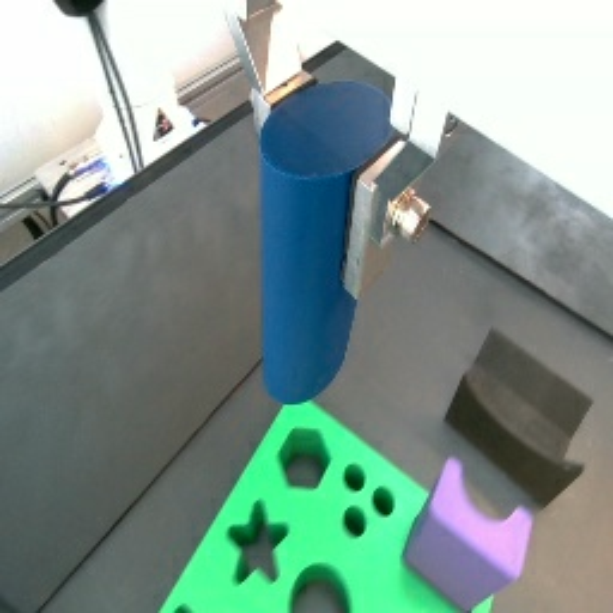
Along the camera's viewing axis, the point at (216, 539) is 34.4 cm out.
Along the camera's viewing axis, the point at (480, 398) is 39.5 cm out.
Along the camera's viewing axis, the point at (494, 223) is 56.6 cm out.
